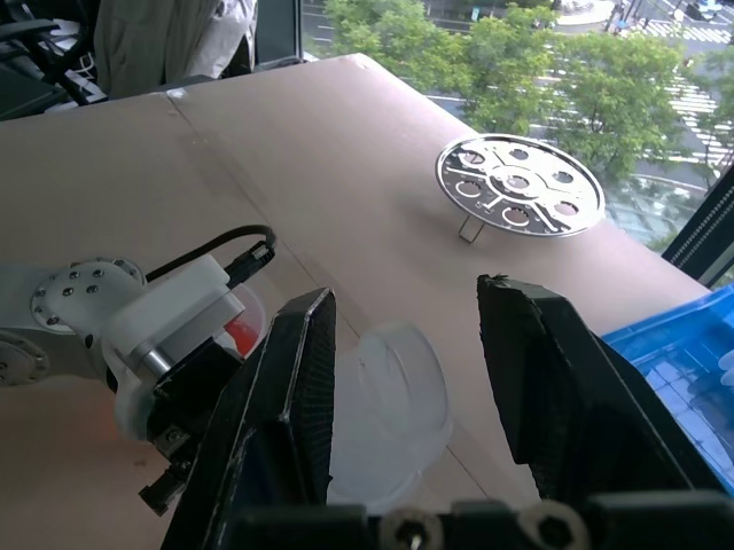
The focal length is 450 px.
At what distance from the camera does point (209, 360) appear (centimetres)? around 20.1cm
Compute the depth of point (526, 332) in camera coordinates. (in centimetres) around 7.3cm
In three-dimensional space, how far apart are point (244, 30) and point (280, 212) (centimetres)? around 73.3cm
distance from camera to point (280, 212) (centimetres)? around 57.0cm
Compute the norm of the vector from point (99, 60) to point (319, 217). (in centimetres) around 100.4cm
